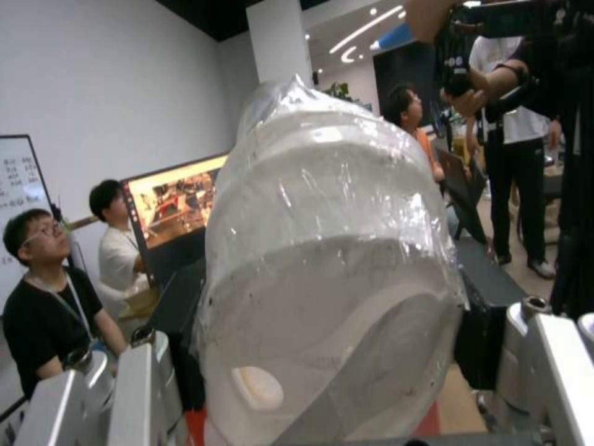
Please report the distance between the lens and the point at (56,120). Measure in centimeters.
About 255.7 centimeters
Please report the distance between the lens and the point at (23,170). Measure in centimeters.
About 222.5 centimeters
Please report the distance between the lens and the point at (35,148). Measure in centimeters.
About 237.3 centimeters
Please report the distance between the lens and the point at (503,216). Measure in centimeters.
About 226.7 centimeters
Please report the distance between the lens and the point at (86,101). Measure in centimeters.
About 283.3 centimeters
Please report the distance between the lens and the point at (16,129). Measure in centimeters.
About 226.7 centimeters
